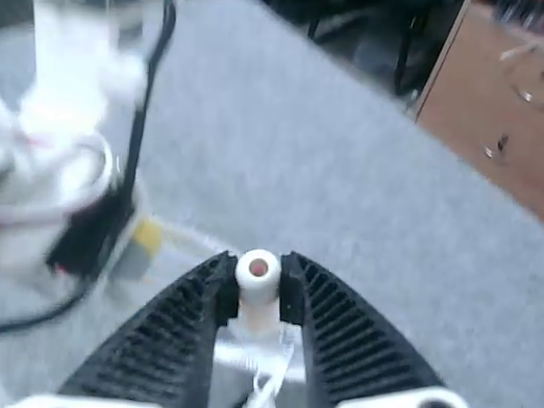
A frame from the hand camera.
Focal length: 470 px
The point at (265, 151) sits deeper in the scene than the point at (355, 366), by 40 cm.
